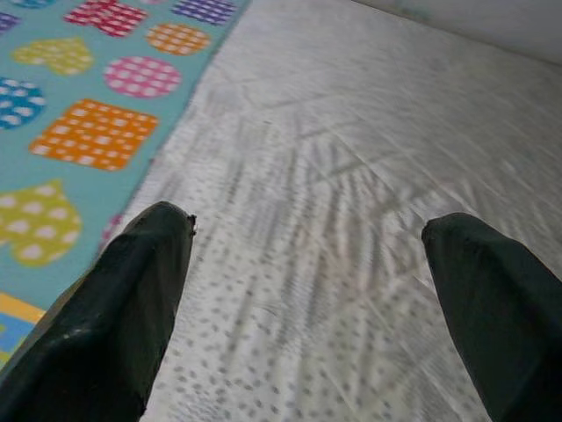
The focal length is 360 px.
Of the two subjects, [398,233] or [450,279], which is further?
[398,233]

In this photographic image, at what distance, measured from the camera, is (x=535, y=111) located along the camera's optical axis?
36.19 inches

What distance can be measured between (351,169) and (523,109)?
61.1 centimetres

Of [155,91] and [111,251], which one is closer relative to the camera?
[111,251]

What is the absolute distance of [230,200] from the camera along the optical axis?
1.664ft

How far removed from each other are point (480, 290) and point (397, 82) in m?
0.868

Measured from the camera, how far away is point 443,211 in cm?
59.4

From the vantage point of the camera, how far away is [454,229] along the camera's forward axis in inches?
3.48

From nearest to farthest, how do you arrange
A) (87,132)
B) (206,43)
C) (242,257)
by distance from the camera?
(242,257) → (87,132) → (206,43)

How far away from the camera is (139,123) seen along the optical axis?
56.8 cm

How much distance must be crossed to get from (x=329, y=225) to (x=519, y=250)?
44.6 cm

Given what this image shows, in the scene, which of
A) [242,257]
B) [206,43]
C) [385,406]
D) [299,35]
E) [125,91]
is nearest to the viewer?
[385,406]

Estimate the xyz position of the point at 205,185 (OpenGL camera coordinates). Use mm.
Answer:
(-107, 35, -516)

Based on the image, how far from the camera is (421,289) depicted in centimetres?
48.3

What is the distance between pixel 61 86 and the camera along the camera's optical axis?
0.584 m

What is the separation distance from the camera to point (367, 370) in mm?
398

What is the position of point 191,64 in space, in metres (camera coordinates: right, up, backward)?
(-0.175, 0.284, -0.705)

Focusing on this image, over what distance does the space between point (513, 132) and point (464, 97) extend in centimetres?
13.9

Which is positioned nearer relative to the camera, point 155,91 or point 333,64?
point 155,91

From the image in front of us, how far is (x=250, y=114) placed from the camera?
2.116ft

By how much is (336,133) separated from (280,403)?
466 millimetres

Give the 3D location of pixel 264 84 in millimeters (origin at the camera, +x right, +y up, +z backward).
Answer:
(-32, 248, -716)

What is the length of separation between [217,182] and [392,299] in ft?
0.946
